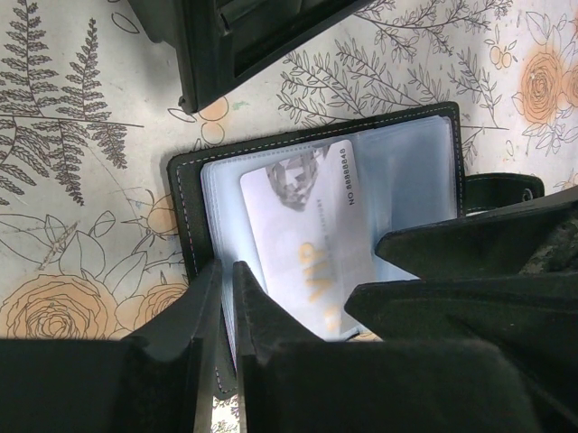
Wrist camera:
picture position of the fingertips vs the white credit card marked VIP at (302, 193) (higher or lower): lower
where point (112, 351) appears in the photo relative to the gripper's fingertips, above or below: below
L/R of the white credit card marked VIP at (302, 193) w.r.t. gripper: right
